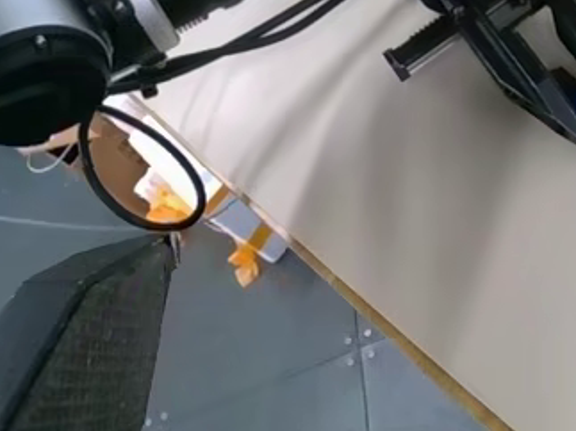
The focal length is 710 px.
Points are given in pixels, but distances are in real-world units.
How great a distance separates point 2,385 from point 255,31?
0.331 metres

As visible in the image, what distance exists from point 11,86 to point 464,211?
186 mm

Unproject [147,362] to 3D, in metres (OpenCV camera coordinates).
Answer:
(-0.018, 0.020, 0.097)

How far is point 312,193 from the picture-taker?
360 millimetres

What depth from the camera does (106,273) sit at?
8.4cm

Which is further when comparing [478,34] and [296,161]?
[296,161]

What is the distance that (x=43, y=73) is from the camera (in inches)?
11.24

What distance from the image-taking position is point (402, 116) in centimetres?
34.3

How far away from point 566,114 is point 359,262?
0.113 metres

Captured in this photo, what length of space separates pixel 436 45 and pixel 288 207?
117 mm

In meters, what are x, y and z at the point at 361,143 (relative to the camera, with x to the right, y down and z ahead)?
(0.037, -0.037, 0.354)

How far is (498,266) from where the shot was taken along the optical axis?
0.263 metres

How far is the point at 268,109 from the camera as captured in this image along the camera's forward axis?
428mm

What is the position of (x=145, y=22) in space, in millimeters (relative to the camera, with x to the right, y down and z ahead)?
(-59, -82, 304)

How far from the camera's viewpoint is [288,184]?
14.92 inches

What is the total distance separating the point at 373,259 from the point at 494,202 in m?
0.061

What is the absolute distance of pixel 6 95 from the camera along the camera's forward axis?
0.945ft

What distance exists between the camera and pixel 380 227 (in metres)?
0.316
